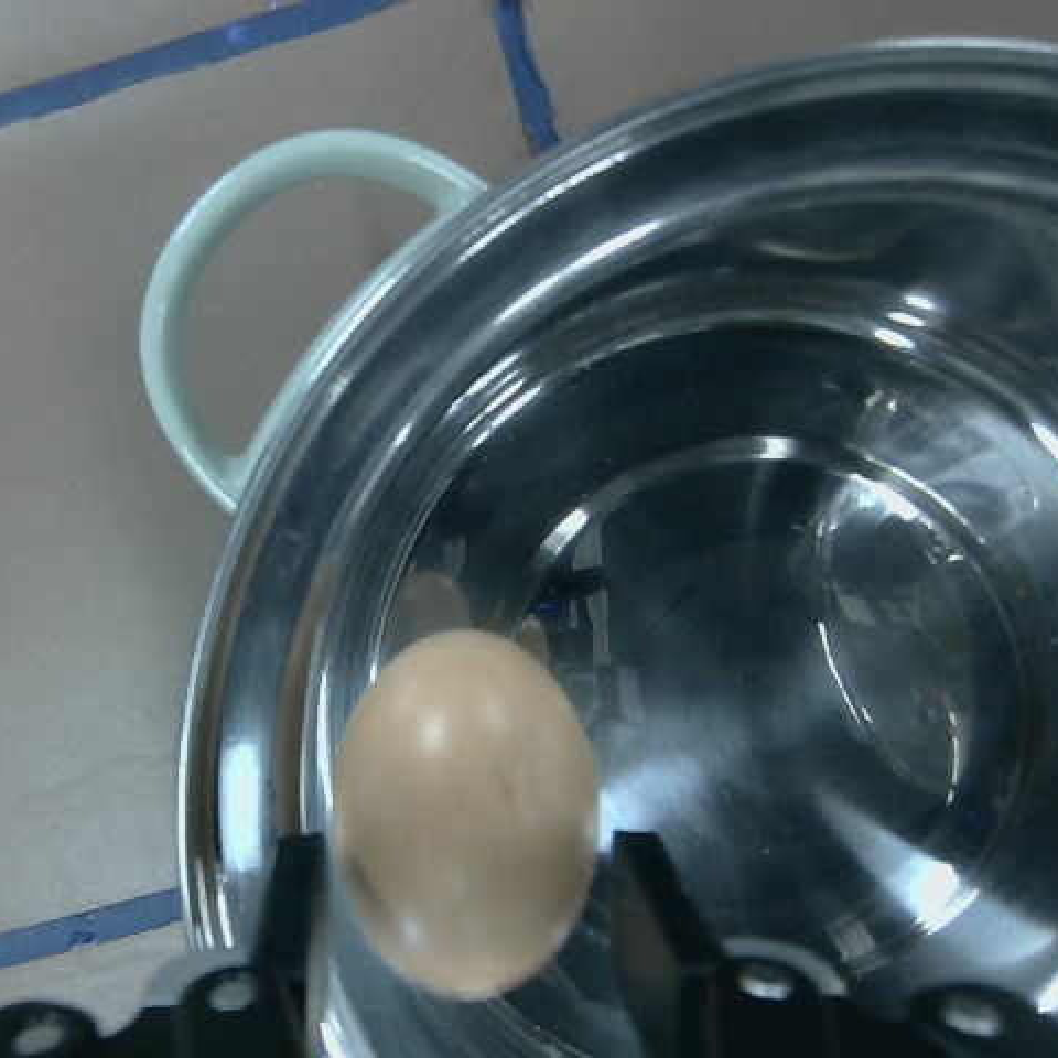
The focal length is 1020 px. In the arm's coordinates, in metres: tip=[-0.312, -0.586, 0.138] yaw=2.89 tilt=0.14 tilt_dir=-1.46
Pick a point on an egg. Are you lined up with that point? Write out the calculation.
Egg: at (461, 843)
Going straight down, the gripper lands at: (466, 898)
Gap right in the picture ≈ -0.001 m
Gap up in the picture ≈ 0.013 m
Picture right, in the arm's axes = (cos(yaw), sin(yaw)) = (cos(2.89), sin(2.89)) = (-0.969, 0.249)
Picture up, in the arm's axes = (-sin(yaw), cos(yaw)) = (-0.249, -0.969)
Move = gap right * picture right + gap up * picture up = -0.001 * (-0.969, 0.249) + 0.013 * (-0.249, -0.969) = (-0.002, -0.013) m
New position = tip + move = (-0.312, -0.586) + (-0.002, -0.013) = (-0.314, -0.599) m
Length of the move = sqrt((-0.002)^2 + (-0.013)^2) = 0.013 m
Lined up (within 0.02 m)? 0.013 < 0.02, so yes
